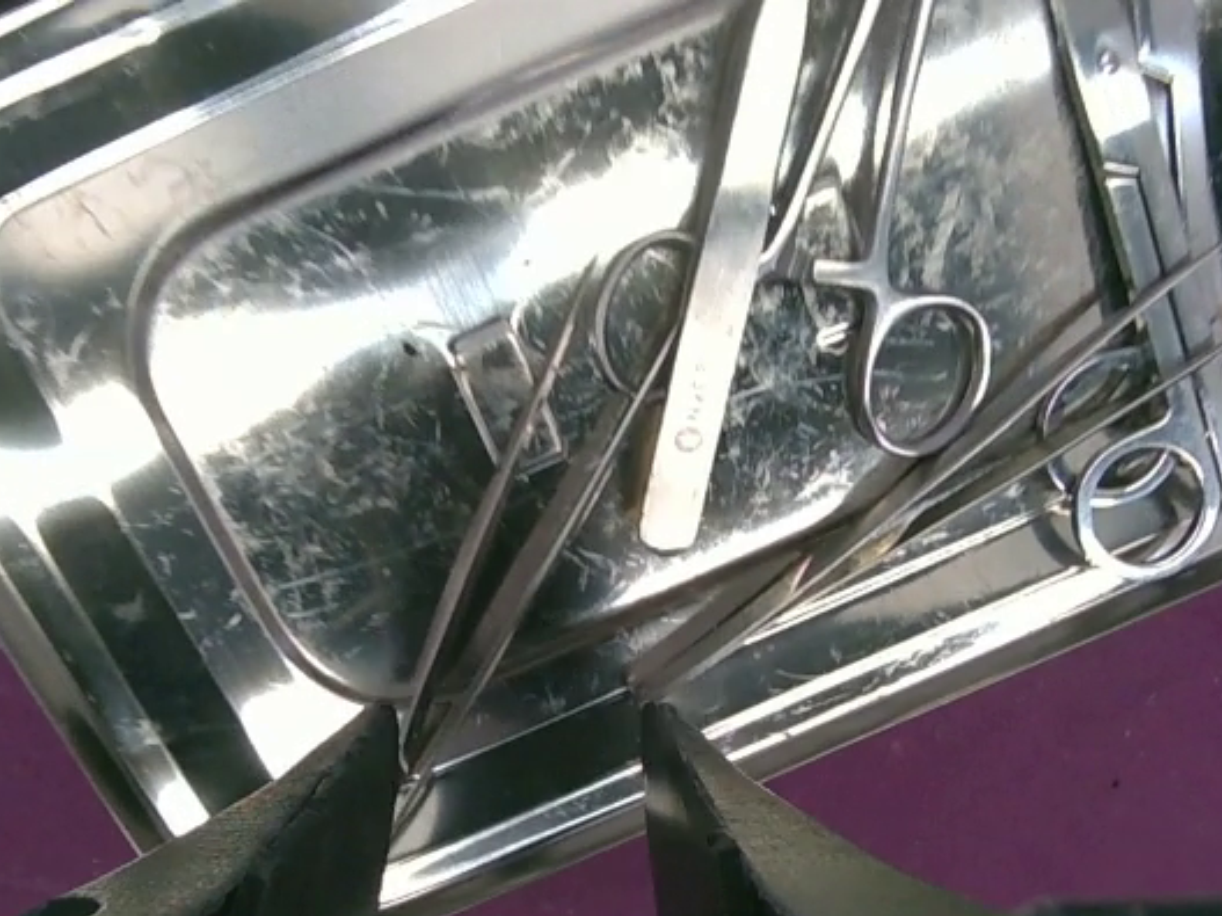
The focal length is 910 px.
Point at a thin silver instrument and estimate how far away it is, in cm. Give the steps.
Position in the image: (738, 207)
Opposite edges: (694, 268), (755, 280)
Apparent size = √((755 - 694)² + (280 - 268)²) = 62 px
True size ≈ 1.1 cm
Depth = focal length · true size / apparent size = 910 · 1.1 / 62 = 16.1 cm
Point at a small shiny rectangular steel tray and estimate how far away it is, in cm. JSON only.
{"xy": [182, 267], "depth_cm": 14.6}
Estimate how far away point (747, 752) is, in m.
0.18
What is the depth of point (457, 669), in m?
0.17
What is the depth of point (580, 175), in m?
0.15
